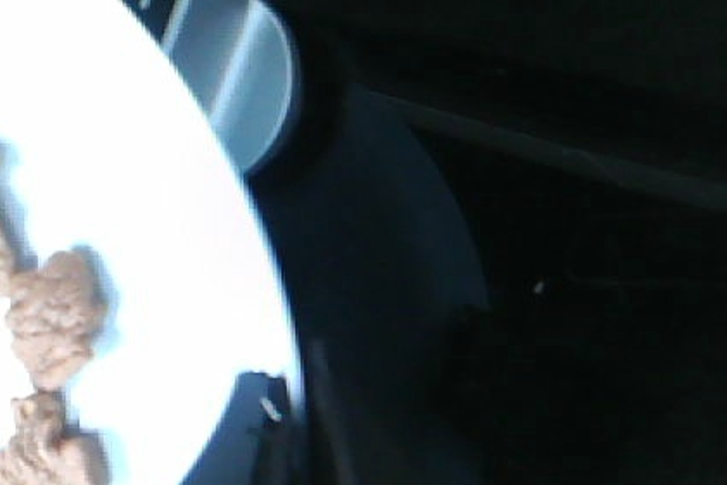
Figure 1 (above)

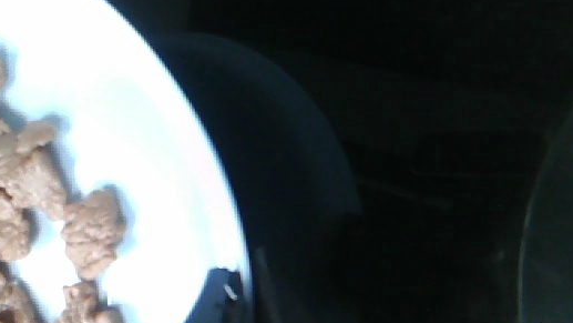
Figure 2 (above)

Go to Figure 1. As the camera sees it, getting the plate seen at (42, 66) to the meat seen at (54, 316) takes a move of 0.1 cm right, 4.1 cm down and 0.4 cm forward.
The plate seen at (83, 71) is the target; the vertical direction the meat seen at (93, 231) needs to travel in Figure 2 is up.
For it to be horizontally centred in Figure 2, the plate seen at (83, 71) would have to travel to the right.
